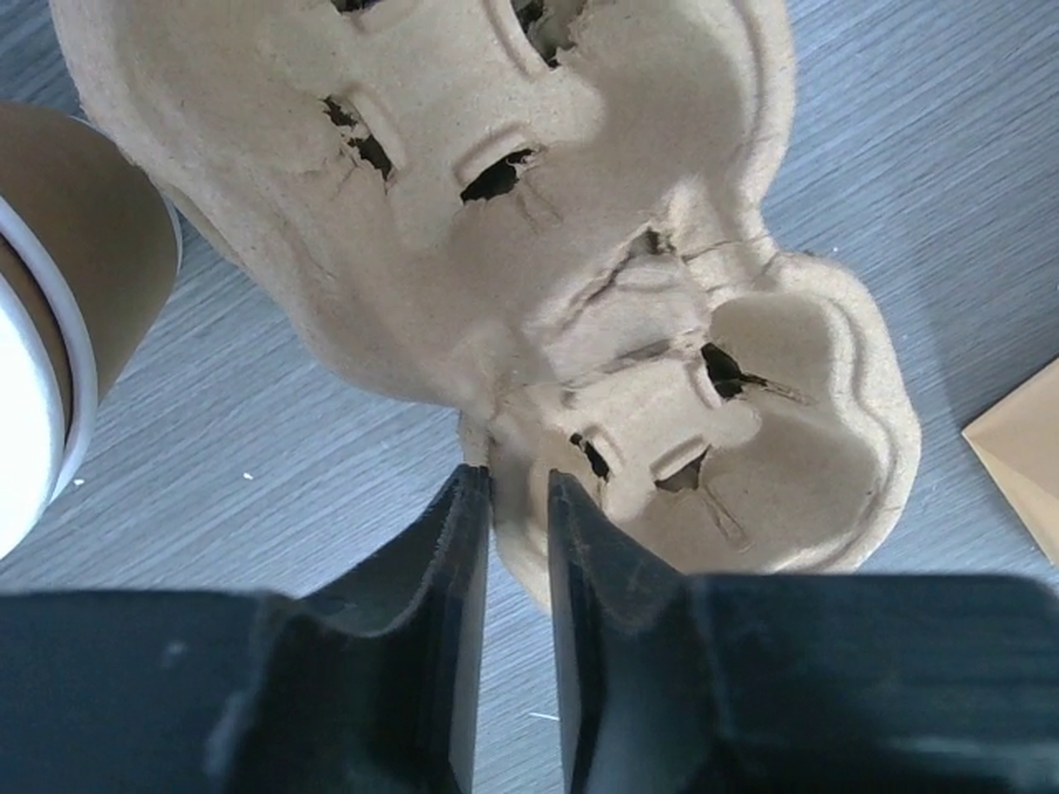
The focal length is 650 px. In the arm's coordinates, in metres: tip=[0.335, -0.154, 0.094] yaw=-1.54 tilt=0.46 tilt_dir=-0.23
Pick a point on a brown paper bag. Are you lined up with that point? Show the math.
Brown paper bag: at (1013, 437)
Going straight down, the gripper lands at: (516, 479)
Gap right in the image ~ 0.200 m
Gap up in the image ~ -0.037 m, after correcting for the viewing angle (in raw pixels, the point is above the landing spot)
Image right, in the arm's axes = (cos(yaw), sin(yaw)) = (cos(-1.54), sin(-1.54)) = (0.031, -1.000)
Image up, in the arm's axes = (-sin(yaw), cos(yaw)) = (1.000, 0.031)
Move = gap right * image right + gap up * image up = 0.200 * (0.031, -1.000) + (-0.037) * (1.000, 0.031) = (-0.031, -0.201) m
Target = tip + move = (0.335, -0.154) + (-0.031, -0.201) = (0.304, -0.355) m
Length of the move = sqrt((-0.031)**2 + (-0.201)**2) = 0.203 m
Lined up (within 0.02 m)? 0.203 >= 0.02, so no
